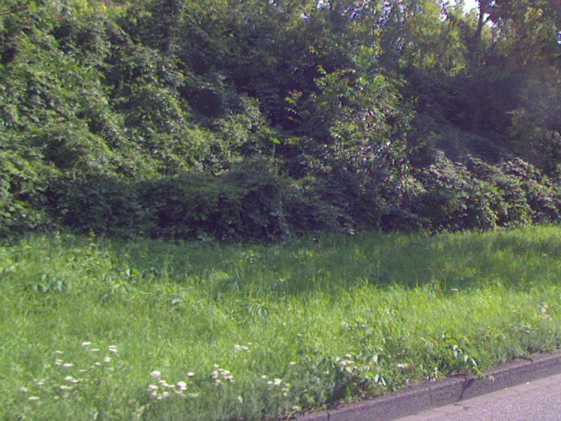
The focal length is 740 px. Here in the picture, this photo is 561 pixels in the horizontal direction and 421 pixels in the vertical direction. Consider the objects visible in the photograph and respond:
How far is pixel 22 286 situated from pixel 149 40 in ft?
35.8

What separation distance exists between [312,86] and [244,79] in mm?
1630

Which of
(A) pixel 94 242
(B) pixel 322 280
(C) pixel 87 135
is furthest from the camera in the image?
(C) pixel 87 135

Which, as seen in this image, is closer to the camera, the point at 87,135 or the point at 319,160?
the point at 87,135

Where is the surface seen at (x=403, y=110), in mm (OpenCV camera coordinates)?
(3029, -2361, 18166)

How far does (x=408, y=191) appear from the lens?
15478 millimetres

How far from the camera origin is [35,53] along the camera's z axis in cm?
1429

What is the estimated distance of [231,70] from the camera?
17.7 metres

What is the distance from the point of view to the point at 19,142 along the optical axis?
1193 cm

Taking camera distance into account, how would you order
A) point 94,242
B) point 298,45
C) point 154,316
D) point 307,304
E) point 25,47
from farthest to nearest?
point 298,45 → point 25,47 → point 94,242 → point 307,304 → point 154,316

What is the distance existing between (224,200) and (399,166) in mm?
5305

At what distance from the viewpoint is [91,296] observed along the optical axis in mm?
7157

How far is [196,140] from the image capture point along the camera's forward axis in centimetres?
1392

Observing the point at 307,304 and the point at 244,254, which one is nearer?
the point at 307,304

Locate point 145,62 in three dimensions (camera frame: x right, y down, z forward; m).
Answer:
(-2.85, -3.00, 15.80)

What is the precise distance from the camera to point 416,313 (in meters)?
7.01

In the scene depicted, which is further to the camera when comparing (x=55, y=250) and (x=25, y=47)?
(x=25, y=47)

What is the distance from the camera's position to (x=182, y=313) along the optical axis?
22.5 feet

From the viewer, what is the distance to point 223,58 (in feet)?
57.6

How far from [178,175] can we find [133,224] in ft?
4.30

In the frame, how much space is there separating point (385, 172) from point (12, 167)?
6.84 m

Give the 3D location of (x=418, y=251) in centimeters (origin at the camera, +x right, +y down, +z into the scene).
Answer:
(226, 65, 1212)

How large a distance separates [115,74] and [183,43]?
215 cm
